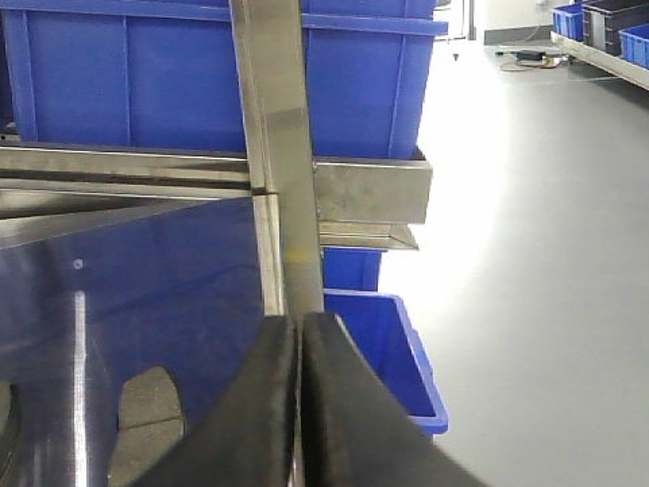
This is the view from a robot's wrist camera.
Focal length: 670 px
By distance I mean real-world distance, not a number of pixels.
* **the spot at pixel (614, 379) to the spot at pixel (68, 213) straight line:** 5 ft
* **the spot at pixel (588, 337) to the spot at pixel (197, 115) straight line:** 5 ft
* **the spot at pixel (518, 265) to the spot at pixel (238, 340) straight line:** 7 ft
* **the spot at pixel (68, 213) observed depth:** 2 ft
